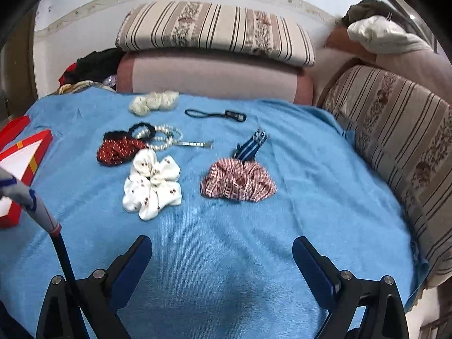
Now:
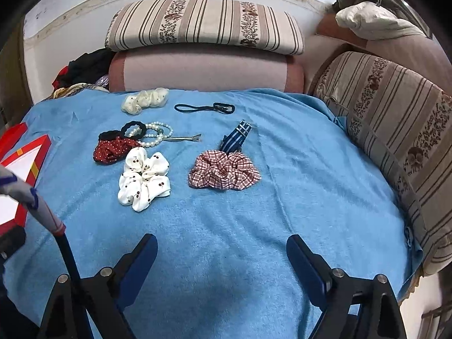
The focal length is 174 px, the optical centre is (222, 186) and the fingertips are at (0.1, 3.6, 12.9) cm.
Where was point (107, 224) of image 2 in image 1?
[109, 229]
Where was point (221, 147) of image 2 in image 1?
[235, 156]
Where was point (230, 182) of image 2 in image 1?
[247, 193]
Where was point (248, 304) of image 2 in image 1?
[265, 323]
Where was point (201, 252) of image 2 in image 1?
[215, 268]
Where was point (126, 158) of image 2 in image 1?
[134, 160]
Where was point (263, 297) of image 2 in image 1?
[280, 315]
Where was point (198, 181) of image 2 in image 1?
[213, 190]
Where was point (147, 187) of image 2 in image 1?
[156, 194]
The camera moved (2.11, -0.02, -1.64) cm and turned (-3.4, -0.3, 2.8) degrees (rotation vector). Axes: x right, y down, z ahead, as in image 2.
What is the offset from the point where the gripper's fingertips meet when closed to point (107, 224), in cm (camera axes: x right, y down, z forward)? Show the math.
Match in image 1: (109, 229)
Lens distortion: too large to triangulate
Estimated depth ≈ 18.8 cm
Right of the camera ≈ -14.9 cm
Down from the camera ≈ 4.9 cm
From the fingertips = (right, down, depth) - fingertips = (-14.9, 4.9, 18.8) - (0.1, 3.6, 12.9) = (-15.0, 1.3, 5.9) cm
Would the fingertips close on that exact spot? no
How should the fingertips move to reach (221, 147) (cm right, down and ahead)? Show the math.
Match in image 1: (235, 156)
Lens distortion: small
With the camera's turn undone = (235, 156) rotated by (3.4, 0.3, -2.8) degrees = (234, 145)
Shift in x = 234 - 221 = 13 px
Pixels from centre = 234 - 222 = 12 px
Depth = (focal length * move right - pixels from centre * move ahead) / shift = (174 * 2.11 - 12 * (-1.64)) / 13 = (367.14 - (-19.68)) / 13 = 386.82 / 13 = 29.8 cm
Right of the camera = (x - centre x) * depth / focal length = (221 - 222) * 29.8 / 174 = -0.2 cm
Down from the camera = (y - centre y) * depth / focal length = (147 - 186) * 29.8 / 174 = -6.7 cm
From the fingertips = (right, down, depth) - fingertips = (-0.2, -6.7, 29.8) - (0.1, 3.6, 12.9) = (-0.3, -10.3, 16.9) cm
Would the fingertips close on that exact spot? no
